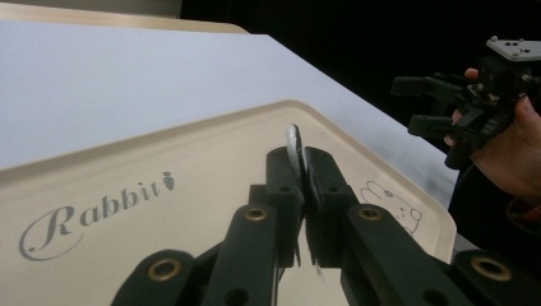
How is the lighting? The light is rather dim, with a very dark background at the upper right.
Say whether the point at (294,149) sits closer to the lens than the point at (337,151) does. Yep.
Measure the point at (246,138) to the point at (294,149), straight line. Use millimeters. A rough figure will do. ~212 mm.
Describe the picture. A dark gripper holds a thin silvery object over a beige tray marked "Rabbit", while a person's hand holds another dark gripper-like device at the right.
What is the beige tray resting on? The tray is on a flat white surface.
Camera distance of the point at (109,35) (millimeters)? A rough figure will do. ~367 mm.
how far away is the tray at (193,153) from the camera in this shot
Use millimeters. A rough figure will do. ~258 mm.
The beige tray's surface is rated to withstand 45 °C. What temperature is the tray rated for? 45 °C
